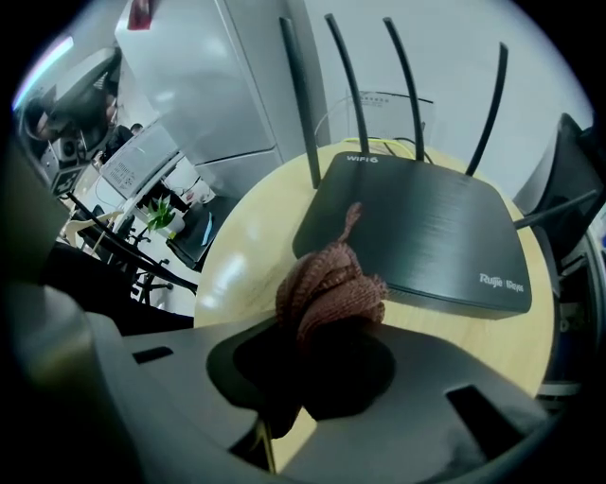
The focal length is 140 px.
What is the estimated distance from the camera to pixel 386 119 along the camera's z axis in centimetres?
38.6

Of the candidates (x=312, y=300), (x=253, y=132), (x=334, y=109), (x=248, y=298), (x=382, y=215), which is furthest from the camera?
(x=334, y=109)

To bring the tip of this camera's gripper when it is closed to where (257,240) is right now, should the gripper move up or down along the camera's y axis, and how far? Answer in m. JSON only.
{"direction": "up", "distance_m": 0.052}

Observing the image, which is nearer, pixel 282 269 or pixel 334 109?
pixel 282 269

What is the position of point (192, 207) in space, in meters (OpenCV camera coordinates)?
(-0.666, -0.192, 0.720)

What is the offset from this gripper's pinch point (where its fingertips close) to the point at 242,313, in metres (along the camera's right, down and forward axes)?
(-0.056, 0.024, 0.026)

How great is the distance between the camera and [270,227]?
193 mm

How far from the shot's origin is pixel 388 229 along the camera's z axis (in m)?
0.109

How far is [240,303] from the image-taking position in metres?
0.139

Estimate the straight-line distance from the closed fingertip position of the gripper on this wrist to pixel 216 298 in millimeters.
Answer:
107

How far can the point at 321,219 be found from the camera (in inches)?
5.06

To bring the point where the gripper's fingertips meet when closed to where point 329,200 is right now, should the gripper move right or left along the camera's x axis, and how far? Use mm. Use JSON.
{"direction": "right", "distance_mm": 33}

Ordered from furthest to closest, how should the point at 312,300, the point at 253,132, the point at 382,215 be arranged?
the point at 253,132 > the point at 382,215 > the point at 312,300

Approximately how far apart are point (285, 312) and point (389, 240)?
0.094m

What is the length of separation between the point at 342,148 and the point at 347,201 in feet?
0.708

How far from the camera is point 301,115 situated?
0.395 ft

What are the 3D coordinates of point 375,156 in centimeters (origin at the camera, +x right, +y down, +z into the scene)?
(9.6, -11.2, 16.4)

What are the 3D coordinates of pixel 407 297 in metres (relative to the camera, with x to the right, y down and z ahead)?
(0.076, 0.042, 0.087)

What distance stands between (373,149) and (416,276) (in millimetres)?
275

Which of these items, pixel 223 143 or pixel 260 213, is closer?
pixel 260 213

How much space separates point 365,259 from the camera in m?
0.107

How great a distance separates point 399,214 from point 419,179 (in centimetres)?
6.8

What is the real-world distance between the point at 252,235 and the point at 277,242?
43 millimetres

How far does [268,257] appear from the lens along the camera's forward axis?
166mm

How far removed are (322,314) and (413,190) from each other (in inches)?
5.85

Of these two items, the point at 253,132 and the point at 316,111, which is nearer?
the point at 253,132

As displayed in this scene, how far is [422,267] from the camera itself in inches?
3.47
